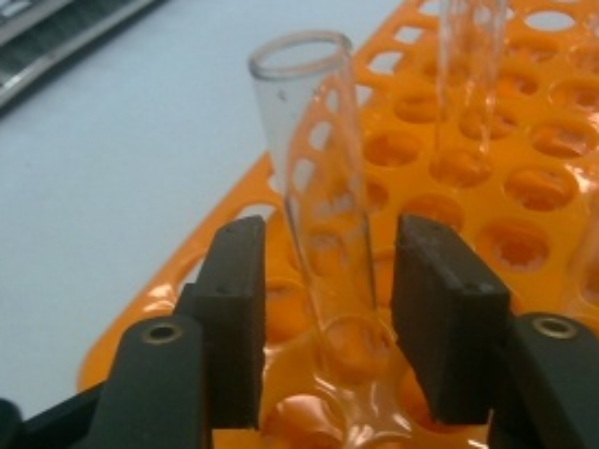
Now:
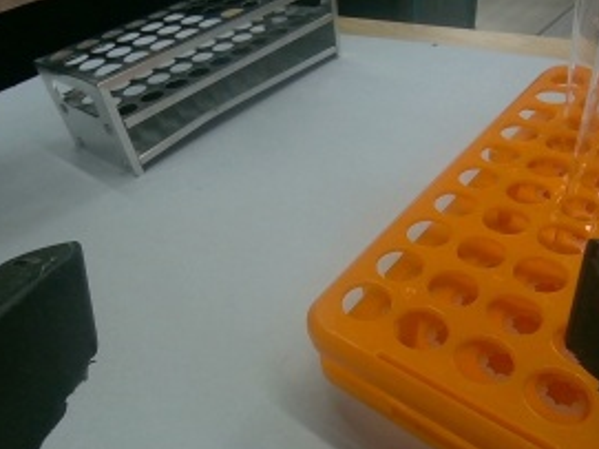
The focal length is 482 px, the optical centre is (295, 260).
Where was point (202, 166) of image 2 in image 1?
[36, 134]
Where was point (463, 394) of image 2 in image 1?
out of view
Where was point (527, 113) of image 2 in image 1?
[405, 33]
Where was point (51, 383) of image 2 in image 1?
on the gripper
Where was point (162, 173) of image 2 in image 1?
out of view
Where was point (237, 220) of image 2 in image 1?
[71, 203]
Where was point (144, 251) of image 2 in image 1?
out of view
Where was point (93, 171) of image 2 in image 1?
out of view
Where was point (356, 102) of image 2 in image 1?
[227, 31]
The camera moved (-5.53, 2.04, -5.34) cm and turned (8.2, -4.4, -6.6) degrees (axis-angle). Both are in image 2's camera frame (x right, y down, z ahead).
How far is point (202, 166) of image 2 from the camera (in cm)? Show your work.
In image 1: (36, 134)
Lens distortion: small
Without the rotation = (36, 134) rotated by (-8.2, 4.4, 6.6) degrees = (100, 184)
Shift in x = 100 - 202 = -102 px
Pixels from centre = 100 - 295 = -195 px
Depth = (focal length × move right - pixels from centre × move ahead) / shift = (482 × (-5.53) - (-195) × (-5.34)) / (-102) = (-2665.46 - 1041.3) / (-102) = -3706.76 / (-102) = 36.3 cm
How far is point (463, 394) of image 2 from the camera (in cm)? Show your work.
In image 1: out of view, so can't triangulate
Depth ≈ 14.4 cm
